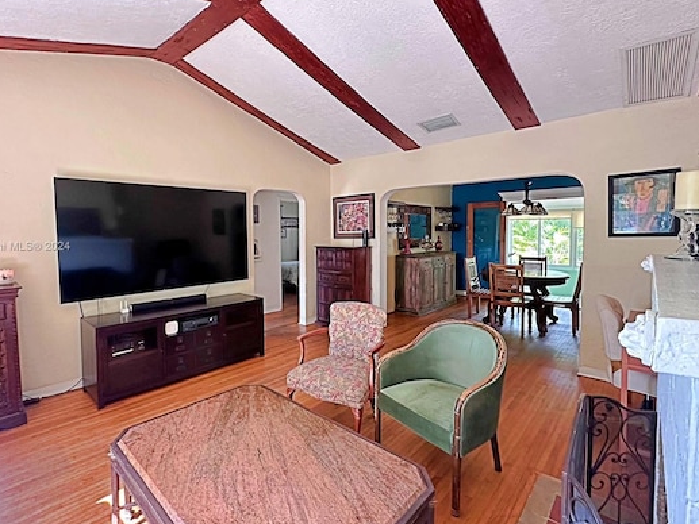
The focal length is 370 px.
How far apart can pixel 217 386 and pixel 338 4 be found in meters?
3.26

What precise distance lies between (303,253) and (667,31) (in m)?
4.33

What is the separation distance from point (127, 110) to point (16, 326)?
6.97ft

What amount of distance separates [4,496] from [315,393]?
1776mm

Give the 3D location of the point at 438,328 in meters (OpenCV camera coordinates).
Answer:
(0.60, 0.45, 2.58)

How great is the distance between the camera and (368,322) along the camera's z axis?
113 inches

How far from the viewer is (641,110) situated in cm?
333

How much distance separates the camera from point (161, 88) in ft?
11.9

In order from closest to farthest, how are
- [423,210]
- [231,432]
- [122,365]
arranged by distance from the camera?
1. [231,432]
2. [122,365]
3. [423,210]

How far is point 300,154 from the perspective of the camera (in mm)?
5233

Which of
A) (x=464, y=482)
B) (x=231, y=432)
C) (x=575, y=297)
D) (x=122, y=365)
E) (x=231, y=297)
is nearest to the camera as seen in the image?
(x=231, y=432)

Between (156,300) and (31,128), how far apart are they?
1.83 meters

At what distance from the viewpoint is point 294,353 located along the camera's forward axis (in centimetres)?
431

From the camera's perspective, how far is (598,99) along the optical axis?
3.30 m

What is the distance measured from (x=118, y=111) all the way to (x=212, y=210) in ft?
4.16

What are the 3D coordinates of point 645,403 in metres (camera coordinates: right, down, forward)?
(2.20, 1.05, 2.94)

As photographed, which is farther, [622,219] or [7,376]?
[622,219]

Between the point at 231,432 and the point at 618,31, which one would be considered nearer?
the point at 231,432

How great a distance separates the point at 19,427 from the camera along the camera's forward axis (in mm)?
2615

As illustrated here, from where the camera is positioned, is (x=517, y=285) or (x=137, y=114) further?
(x=517, y=285)

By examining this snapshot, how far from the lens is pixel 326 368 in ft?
8.94

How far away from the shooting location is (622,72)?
2.91 meters

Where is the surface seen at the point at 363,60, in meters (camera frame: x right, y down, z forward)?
(0.11, -1.74, 3.13)
